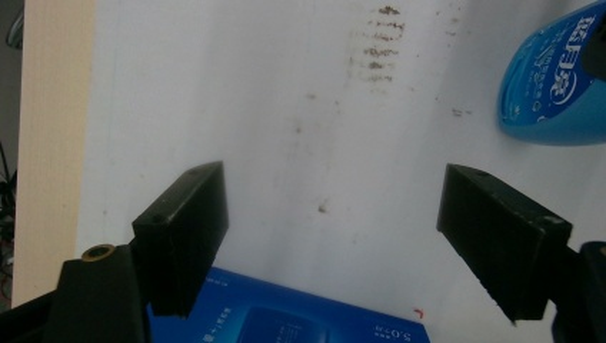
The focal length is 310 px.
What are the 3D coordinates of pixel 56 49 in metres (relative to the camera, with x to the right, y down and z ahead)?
(-0.253, -0.126, 0.317)

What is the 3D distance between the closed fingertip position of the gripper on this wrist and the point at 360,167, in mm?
170

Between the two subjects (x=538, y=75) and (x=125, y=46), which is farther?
(x=125, y=46)

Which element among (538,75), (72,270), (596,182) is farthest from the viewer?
(596,182)

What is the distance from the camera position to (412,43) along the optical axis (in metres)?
0.26

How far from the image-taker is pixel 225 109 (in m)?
0.28

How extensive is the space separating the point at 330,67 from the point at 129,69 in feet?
0.62

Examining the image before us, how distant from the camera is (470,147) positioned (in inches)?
10.39

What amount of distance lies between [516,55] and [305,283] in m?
0.27

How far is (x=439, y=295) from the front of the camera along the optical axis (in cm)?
28.4

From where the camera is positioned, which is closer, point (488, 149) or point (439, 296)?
point (488, 149)

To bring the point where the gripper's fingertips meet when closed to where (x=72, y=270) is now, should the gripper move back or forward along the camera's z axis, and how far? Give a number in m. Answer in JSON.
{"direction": "back", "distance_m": 0.051}

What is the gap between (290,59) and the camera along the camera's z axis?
271 mm

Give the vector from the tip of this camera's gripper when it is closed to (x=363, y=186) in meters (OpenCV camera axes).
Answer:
(0.045, 0.007, 0.167)

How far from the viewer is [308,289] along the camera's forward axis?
29.8 cm

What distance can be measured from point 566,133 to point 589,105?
0.03m

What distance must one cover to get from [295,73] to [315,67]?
0.060 feet

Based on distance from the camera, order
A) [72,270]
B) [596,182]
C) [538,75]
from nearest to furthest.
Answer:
[72,270] → [538,75] → [596,182]

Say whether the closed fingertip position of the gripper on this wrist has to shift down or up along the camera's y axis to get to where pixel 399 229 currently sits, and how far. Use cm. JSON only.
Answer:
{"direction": "down", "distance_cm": 4.6}

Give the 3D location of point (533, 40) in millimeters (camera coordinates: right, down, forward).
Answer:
(170, -95, 224)

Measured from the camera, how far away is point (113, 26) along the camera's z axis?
0.941ft

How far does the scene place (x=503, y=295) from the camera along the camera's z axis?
0.248ft

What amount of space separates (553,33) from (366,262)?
0.729 feet

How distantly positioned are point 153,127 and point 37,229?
198 millimetres

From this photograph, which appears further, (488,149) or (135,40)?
(135,40)

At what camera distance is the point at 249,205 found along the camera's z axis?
0.965ft

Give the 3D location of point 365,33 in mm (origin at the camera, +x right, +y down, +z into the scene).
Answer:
(54, -116, 261)
